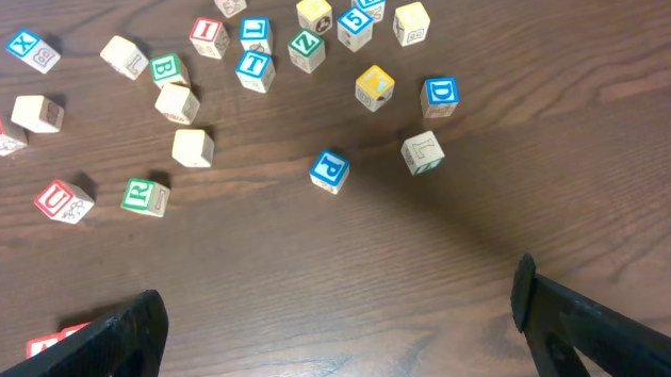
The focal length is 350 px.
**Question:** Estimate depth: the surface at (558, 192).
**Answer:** 35.5cm.

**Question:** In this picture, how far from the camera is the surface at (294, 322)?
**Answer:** 32.8cm.

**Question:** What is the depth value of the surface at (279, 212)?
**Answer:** 35.7cm.

